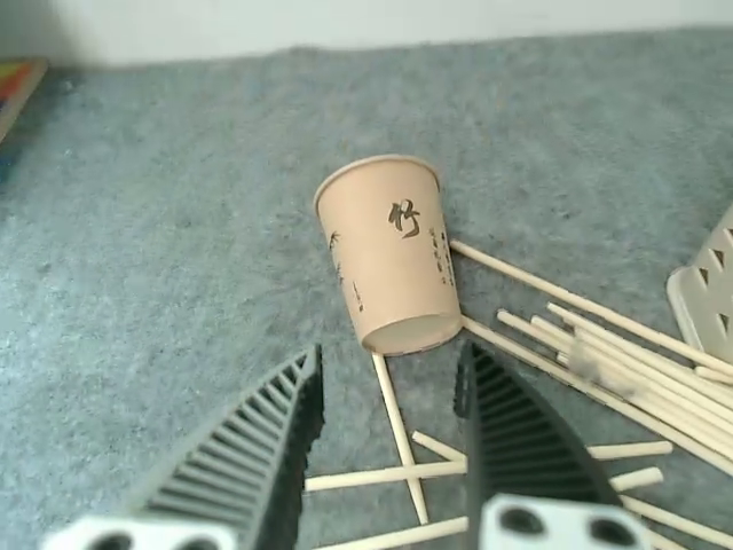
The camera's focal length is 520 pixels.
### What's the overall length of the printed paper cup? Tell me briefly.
The true length of the printed paper cup, not its pixel size, is 104 mm.

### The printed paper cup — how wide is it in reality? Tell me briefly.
The width of the printed paper cup is 59 mm.

